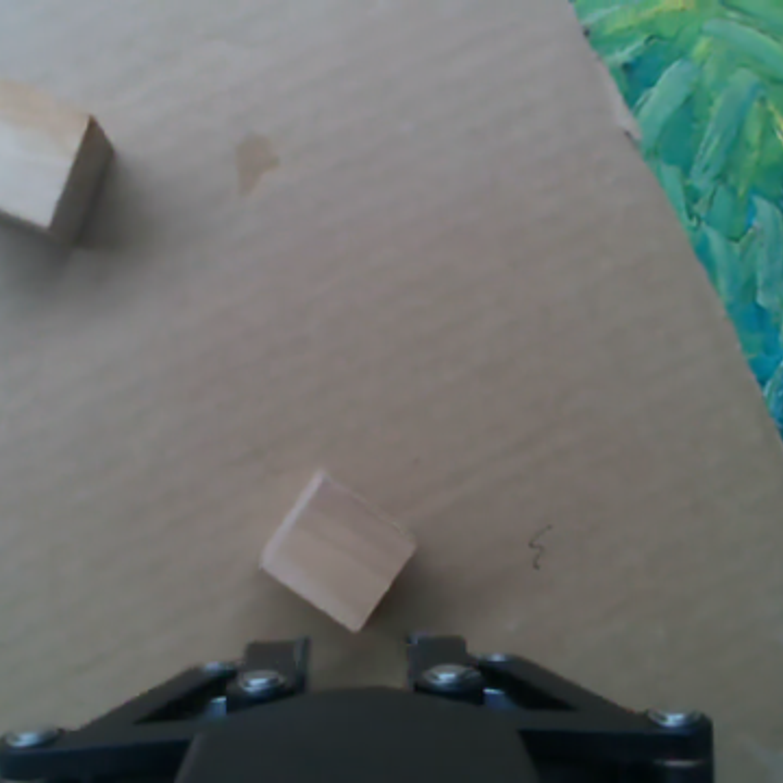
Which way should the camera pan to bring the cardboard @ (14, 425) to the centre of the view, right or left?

left

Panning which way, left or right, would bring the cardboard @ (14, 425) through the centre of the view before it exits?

left

